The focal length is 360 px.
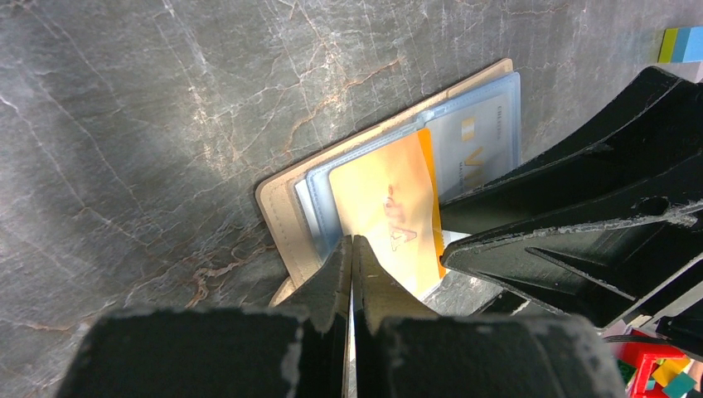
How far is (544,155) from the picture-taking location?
17.4 centimetres

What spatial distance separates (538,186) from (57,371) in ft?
0.64

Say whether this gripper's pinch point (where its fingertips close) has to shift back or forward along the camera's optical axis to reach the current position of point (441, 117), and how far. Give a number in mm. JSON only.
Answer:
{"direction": "forward", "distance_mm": 21}

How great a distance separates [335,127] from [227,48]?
0.05 m

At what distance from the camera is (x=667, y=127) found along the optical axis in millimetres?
156

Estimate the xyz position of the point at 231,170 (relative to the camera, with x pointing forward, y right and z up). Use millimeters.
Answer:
(118, -42, 10)

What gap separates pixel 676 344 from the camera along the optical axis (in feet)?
1.11

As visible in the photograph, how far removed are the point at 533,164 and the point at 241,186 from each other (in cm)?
13.5

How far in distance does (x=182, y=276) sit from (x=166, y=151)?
4.2cm

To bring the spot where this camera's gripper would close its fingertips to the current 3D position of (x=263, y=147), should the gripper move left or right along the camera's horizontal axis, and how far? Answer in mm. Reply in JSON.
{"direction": "left", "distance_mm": 30}

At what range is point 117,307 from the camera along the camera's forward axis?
107 millimetres

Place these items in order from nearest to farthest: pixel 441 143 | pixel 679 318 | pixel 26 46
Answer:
pixel 26 46 < pixel 441 143 < pixel 679 318

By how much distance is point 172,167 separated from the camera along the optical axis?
0.350 ft

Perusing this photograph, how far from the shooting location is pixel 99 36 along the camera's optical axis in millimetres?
88

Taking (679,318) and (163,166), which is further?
(679,318)

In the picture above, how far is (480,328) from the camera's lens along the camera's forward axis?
3.3 centimetres

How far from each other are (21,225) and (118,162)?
0.03 m

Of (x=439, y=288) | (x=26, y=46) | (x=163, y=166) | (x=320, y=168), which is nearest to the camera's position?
(x=26, y=46)

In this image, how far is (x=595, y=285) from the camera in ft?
0.54

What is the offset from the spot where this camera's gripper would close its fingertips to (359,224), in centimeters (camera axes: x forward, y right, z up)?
(0.7, 0.3, 0.8)

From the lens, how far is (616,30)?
11.01 inches

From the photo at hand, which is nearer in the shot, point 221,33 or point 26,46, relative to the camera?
point 26,46

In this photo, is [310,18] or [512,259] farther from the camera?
[512,259]

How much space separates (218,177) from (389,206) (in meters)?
0.08

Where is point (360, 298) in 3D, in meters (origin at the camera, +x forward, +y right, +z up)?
(0.086, 0.001, -0.023)

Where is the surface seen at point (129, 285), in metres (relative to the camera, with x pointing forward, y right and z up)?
(0.108, -0.069, -0.026)

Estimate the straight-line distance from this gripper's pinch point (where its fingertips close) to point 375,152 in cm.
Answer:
4.0
